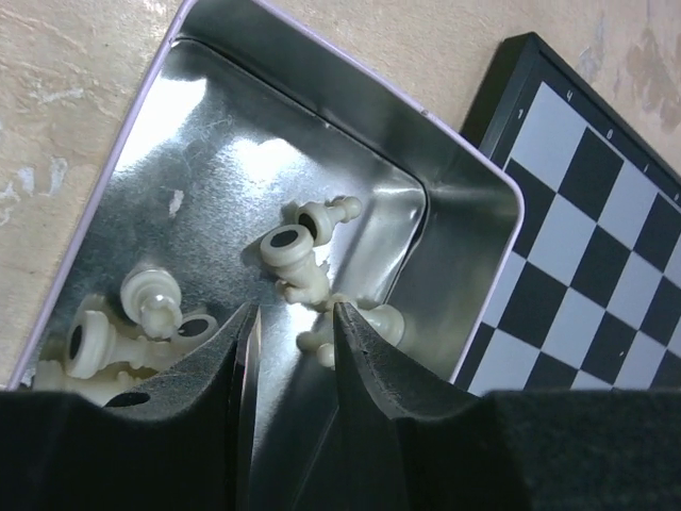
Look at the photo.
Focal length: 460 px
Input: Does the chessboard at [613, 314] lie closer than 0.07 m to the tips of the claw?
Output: no
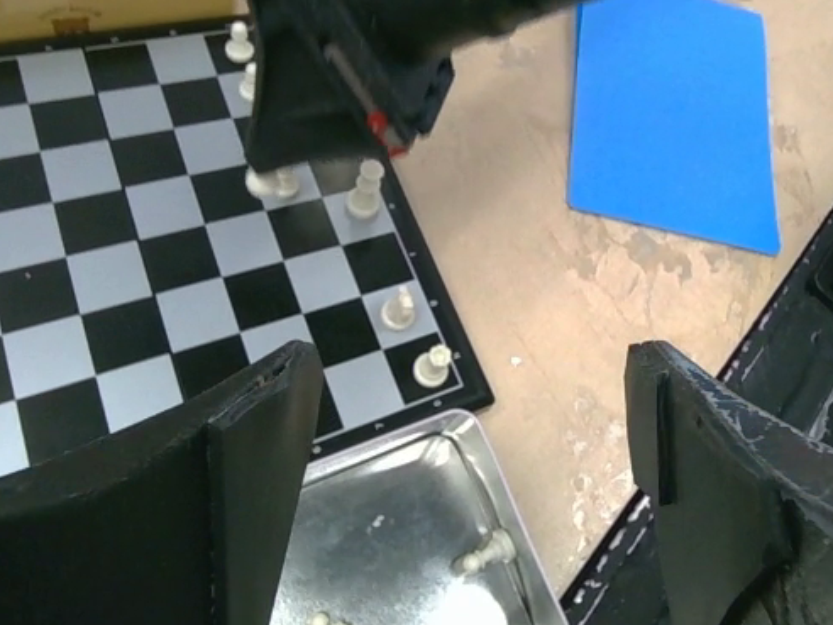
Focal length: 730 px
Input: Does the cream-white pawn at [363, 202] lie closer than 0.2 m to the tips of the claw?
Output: no
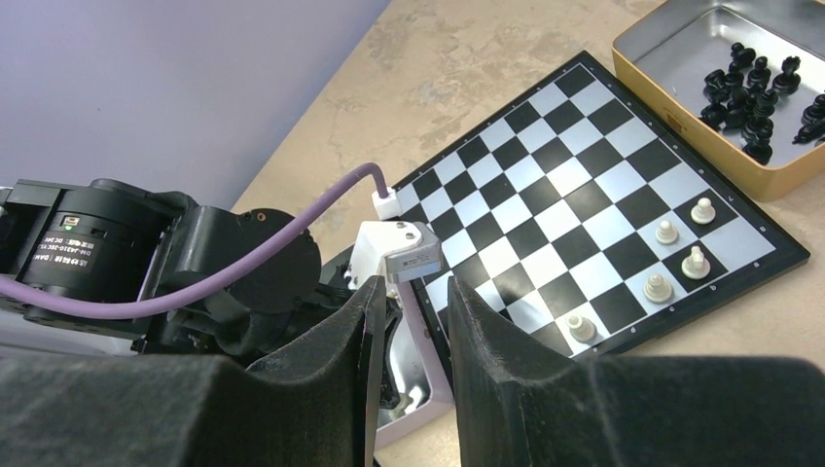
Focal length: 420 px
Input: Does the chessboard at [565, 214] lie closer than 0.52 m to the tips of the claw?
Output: yes
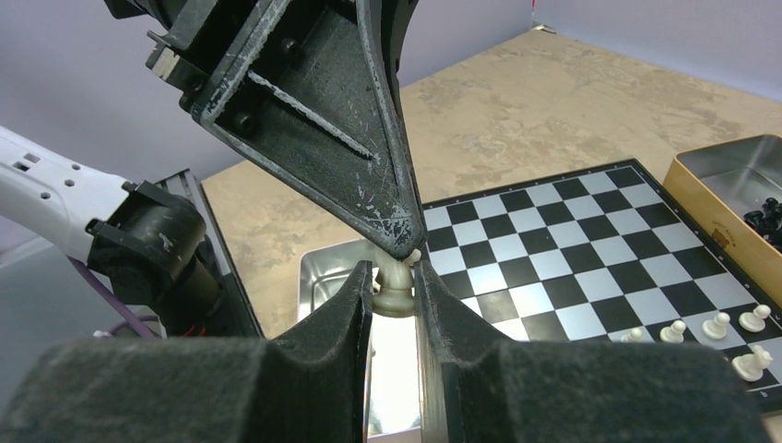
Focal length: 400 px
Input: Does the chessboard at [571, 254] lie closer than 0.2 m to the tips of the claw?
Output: no
